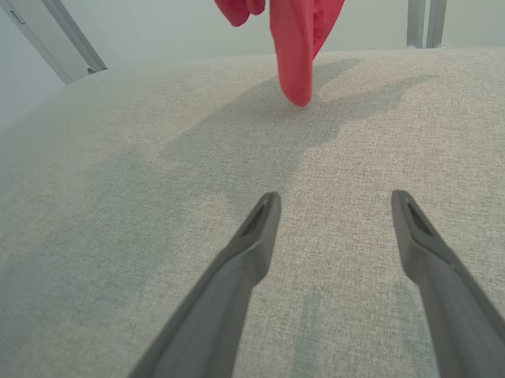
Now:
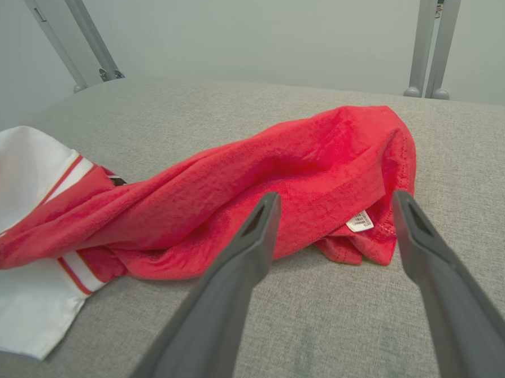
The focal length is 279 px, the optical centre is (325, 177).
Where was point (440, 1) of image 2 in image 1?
out of view
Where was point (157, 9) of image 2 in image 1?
out of view
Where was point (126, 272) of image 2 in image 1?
moved
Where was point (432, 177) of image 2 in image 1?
[439, 124]
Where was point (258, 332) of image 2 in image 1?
[250, 310]
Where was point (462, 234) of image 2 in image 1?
[478, 180]
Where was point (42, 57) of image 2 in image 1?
[26, 60]
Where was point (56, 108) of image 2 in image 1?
[38, 105]
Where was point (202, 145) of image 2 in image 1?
[183, 120]
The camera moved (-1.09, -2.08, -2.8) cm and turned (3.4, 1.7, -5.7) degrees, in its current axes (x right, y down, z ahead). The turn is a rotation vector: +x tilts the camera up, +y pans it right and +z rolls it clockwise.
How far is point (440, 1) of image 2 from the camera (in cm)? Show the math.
In image 1: out of view, so can't triangulate
Depth by eye ~ 56.9 cm
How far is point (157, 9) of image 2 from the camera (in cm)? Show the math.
In image 1: out of view, so can't triangulate
Depth by eye ~ 75.5 cm
